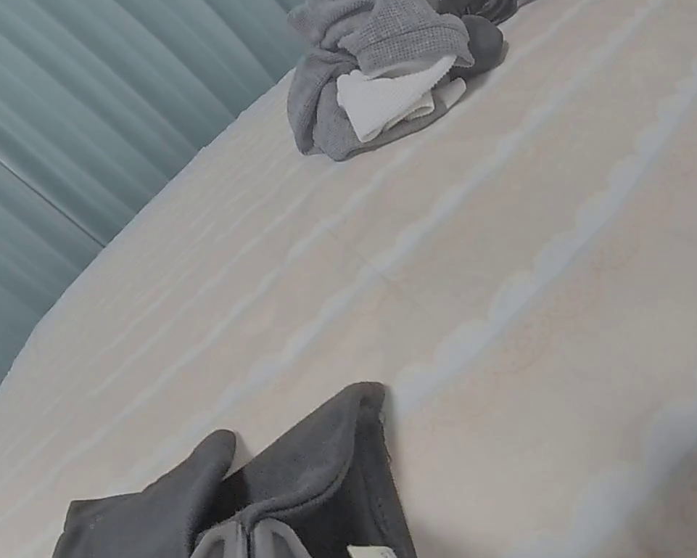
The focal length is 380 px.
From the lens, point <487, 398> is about one hundred thirty-two millimetres away.
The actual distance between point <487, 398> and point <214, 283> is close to two hundred sixty-four millimetres.
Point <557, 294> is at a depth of one hundred forty-five millimetres.
